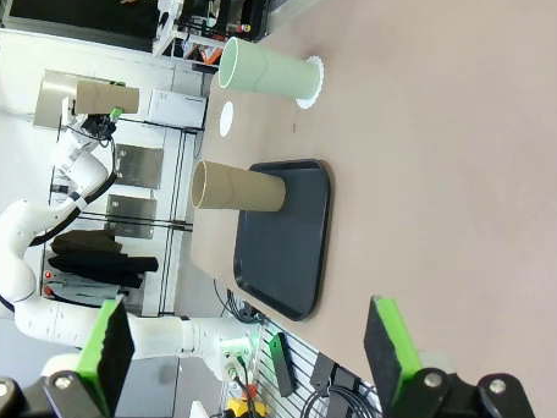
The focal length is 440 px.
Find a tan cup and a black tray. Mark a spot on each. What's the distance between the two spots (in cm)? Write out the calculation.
Tan cup: at (220, 187), depth ≈ 74.2 cm
Black tray: at (280, 246), depth ≈ 78.9 cm
Gap across the image ≈ 15.2 cm
Depth gap = 78.9 - 74.2 = 4.7 cm
Total distance = √(gap across the image² + depth gap²) = √(15.2² + 4.7²) = 15.9 cm
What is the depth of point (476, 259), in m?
0.387
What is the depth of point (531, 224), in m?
0.329
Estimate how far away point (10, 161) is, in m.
4.189
